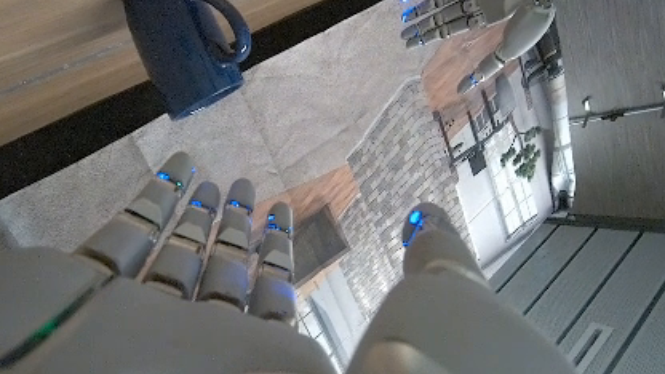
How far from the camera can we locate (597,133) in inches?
84.65

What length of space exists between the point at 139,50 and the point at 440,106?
87.2cm

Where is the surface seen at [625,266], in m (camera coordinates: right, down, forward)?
(1.511, 0.396, 2.053)

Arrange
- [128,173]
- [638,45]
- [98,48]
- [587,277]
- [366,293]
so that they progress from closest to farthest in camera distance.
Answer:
[98,48] → [128,173] → [366,293] → [638,45] → [587,277]

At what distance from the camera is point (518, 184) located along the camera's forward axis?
1.31m

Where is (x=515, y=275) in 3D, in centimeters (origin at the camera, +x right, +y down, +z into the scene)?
(105.0, 49.1, 220.4)

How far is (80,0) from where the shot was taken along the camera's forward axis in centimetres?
27.5

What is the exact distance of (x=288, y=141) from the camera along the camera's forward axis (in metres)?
0.75

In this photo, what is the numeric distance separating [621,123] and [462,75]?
143.1cm

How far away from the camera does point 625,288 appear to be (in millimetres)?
1917

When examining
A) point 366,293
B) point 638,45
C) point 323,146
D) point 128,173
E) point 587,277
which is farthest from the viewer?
point 587,277

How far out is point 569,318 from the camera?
1841 mm

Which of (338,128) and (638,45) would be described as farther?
(638,45)

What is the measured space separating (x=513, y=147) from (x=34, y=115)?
132.6cm

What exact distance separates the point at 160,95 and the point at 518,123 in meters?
1.27

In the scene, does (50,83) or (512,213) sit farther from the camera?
(512,213)

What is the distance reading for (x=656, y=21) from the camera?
1.71 meters

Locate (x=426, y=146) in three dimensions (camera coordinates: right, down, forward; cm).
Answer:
(23.5, -9.4, 97.7)

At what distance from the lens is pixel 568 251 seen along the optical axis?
89.70 inches

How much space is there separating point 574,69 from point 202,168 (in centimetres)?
203.7

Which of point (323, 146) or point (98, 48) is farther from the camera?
point (323, 146)

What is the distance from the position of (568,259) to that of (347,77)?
2004 mm

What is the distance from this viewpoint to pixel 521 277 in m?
2.18
